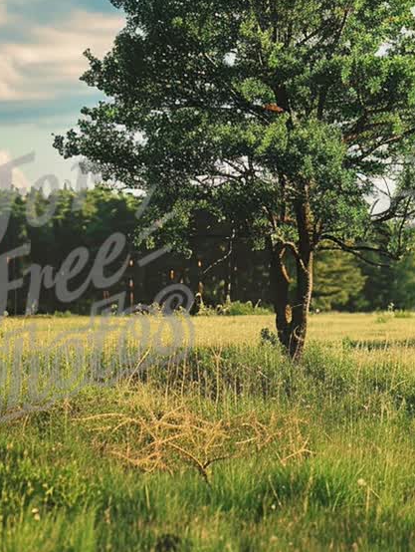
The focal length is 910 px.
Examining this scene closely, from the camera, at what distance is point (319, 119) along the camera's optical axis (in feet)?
63.1

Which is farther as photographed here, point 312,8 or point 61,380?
point 312,8

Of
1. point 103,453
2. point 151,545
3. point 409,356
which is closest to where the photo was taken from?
point 151,545

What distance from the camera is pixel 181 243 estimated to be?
1977cm

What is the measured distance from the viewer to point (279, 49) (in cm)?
1784

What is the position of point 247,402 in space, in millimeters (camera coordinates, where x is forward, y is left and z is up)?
(14282, -588, -1898)

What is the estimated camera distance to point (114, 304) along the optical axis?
789 inches

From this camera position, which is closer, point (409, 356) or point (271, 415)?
point (271, 415)

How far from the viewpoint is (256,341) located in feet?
75.8

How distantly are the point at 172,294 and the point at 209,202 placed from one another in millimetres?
6113

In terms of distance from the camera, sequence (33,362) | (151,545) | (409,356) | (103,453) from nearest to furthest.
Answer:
1. (151,545)
2. (103,453)
3. (33,362)
4. (409,356)

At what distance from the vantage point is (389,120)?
18803mm

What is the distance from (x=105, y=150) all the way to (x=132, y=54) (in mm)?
2148

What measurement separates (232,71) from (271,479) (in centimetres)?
1019

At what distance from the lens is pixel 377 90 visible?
18.0 m

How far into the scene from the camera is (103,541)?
8.05 metres

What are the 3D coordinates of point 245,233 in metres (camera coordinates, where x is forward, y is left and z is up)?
(19.76, -0.80, 0.92)

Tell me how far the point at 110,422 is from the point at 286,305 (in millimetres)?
9498

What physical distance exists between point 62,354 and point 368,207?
7.46 meters

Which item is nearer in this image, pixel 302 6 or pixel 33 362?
pixel 33 362

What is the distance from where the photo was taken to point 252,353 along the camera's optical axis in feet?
65.1

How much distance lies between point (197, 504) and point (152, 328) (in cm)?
1207

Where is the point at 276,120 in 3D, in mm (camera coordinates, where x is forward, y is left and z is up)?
(17614, -1321, 3008)
